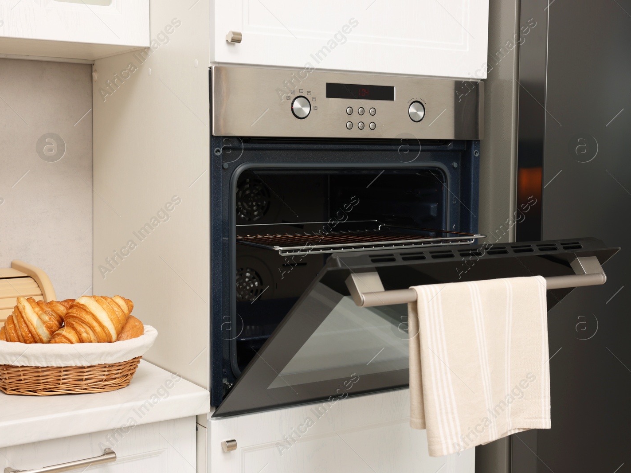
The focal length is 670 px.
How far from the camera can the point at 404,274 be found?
3.25 feet

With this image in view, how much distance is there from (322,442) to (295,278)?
324mm

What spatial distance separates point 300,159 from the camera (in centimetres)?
120

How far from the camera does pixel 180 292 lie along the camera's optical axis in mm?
1233

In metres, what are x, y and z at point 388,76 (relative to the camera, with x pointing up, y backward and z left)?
(0.30, -1.26, -0.14)

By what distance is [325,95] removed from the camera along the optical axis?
1.18m

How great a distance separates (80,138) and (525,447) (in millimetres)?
1193

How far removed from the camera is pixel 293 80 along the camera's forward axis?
1153 millimetres

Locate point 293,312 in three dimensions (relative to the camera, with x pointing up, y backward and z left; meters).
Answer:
(-0.11, -0.98, 0.03)

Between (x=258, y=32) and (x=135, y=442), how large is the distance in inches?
28.1

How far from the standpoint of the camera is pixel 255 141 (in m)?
1.14

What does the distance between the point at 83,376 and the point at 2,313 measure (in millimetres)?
297

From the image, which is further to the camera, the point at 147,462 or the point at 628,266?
the point at 628,266

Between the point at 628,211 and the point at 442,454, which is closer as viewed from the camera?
the point at 442,454

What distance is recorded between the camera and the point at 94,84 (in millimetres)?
1580

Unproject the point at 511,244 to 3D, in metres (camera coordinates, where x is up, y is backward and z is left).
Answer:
(-0.01, -1.05, -0.31)

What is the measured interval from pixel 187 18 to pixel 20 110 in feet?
1.93

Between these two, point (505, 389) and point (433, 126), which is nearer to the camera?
point (505, 389)

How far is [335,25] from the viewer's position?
3.91 feet

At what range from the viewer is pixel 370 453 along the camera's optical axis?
4.31ft

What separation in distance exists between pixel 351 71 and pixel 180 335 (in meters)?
0.57
